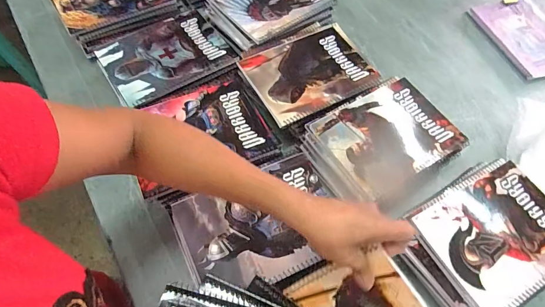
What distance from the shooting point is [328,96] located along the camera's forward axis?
60.2 cm

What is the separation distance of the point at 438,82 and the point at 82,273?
720mm

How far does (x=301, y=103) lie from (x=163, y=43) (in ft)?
0.88

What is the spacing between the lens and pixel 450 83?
75.7 cm

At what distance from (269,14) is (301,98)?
215mm

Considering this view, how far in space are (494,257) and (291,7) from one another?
0.54 meters

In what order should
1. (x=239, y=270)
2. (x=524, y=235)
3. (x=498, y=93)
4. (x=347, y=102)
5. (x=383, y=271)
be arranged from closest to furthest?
(x=383, y=271) < (x=239, y=270) < (x=524, y=235) < (x=347, y=102) < (x=498, y=93)

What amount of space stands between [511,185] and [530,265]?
0.12 meters

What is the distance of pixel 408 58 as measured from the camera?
0.80 m

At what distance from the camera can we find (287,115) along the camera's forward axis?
22.63 inches

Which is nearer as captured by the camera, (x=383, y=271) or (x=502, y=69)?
(x=383, y=271)

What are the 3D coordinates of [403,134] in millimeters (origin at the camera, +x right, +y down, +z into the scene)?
(202, -29, 570)

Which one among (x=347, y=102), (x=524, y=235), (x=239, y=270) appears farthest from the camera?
(x=347, y=102)

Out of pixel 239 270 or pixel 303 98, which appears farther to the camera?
pixel 303 98

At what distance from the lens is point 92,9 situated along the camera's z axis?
69.1 cm

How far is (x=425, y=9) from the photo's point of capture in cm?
91.1

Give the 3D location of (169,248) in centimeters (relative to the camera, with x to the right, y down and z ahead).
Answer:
(-15.2, 14.1, 53.6)

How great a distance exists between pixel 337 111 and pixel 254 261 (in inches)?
10.59

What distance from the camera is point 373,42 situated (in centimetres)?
80.7

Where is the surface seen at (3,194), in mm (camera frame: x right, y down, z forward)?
(-176, 27, 236)

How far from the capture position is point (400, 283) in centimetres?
37.0

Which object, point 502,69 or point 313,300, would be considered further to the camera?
point 502,69

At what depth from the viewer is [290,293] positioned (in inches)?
16.17
